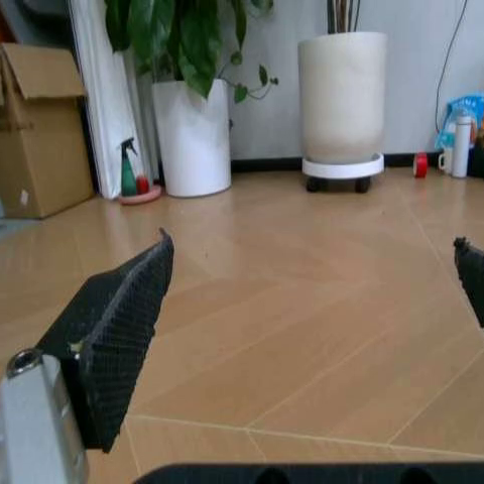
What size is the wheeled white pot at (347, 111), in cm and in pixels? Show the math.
Physical span ≈ 37.3 cm
Opposite edges: (300, 110), (383, 112)
Apparent span = √((383 − 300)² + (112 − 110)²) = 83 px
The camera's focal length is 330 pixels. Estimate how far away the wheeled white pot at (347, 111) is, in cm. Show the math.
Depth = focal length × physical span / apparent span = 330 × 37.3 / 83 = 148.3 cm
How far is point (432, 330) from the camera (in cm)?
65.7
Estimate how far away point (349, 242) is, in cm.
105.1
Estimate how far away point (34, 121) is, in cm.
143.9
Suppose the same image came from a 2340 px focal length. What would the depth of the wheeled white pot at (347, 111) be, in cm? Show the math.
Depth = focal length × physical span / apparent span = 2340 × 37.3 / 83 = 1051.6 cm
